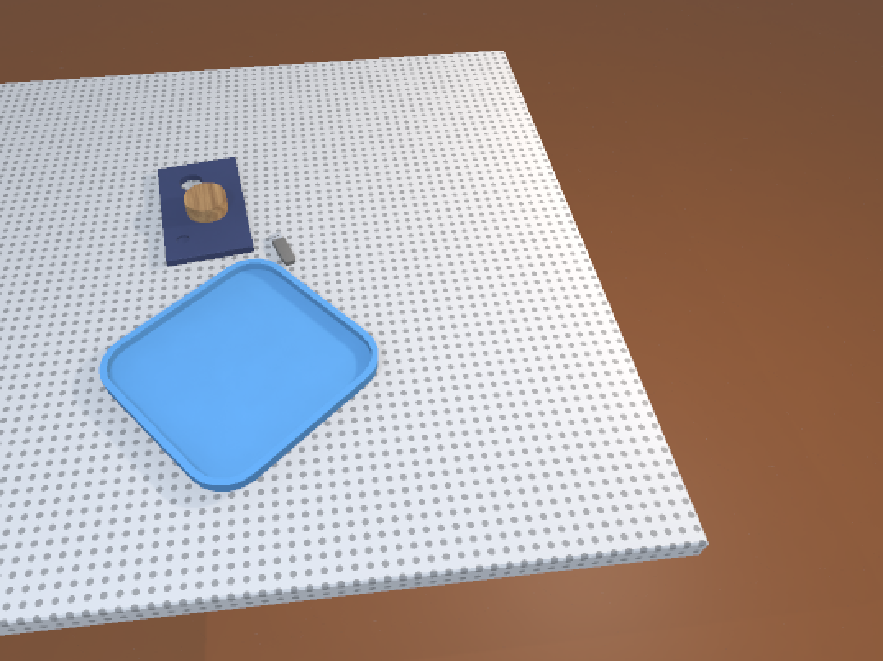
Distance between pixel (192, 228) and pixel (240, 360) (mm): 208
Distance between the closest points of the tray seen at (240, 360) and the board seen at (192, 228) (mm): 23
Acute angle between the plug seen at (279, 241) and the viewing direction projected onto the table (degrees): 34
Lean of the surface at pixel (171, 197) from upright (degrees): 90
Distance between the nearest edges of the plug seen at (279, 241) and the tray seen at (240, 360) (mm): 11
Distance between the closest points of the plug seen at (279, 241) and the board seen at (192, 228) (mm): 22
